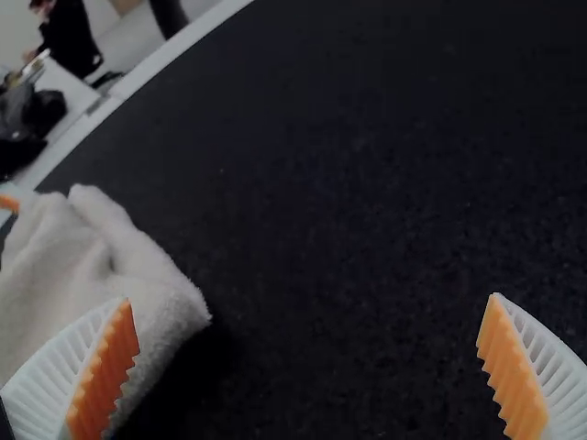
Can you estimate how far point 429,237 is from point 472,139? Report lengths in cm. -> 6.1 cm
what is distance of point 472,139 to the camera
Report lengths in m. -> 0.231 m
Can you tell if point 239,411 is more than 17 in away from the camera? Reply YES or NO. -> NO
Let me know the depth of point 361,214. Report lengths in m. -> 0.235 m
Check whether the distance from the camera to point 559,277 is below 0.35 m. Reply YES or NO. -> YES
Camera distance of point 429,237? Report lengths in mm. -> 205 mm
